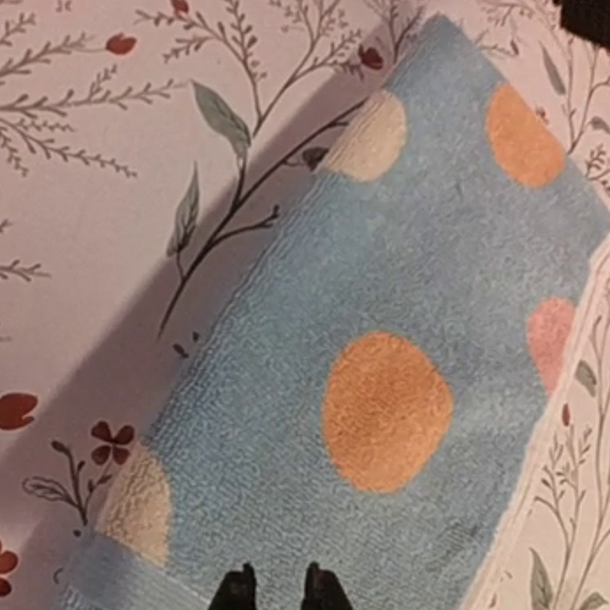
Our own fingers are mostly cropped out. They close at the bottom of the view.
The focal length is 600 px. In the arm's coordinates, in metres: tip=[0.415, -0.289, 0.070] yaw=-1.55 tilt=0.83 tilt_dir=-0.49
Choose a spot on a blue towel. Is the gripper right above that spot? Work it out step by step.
Blue towel: at (352, 413)
Spot straight below the gripper: (198, 553)
Gap right in the image ≈ 0.045 m
Gap up in the image ≈ 0.033 m
Image right, in the arm's axes = (cos(yaw), sin(yaw)) = (cos(-1.55), sin(-1.55)) = (0.021, -1.000)
Image up, in the arm's axes = (-sin(yaw), cos(yaw)) = (1.000, 0.021)
Move = gap right · image right + gap up · image up = 0.045 · (0.021, -1.000) + 0.033 · (1.000, 0.021) = (0.034, -0.044) m
Goal = tip + move = (0.415, -0.289) + (0.034, -0.044) = (0.449, -0.333) m
Length of the move = √(0.034² + (-0.044)²) = 0.056 m
Lined up (within 0.02 m)? 0.056 ≥ 0.02, so no
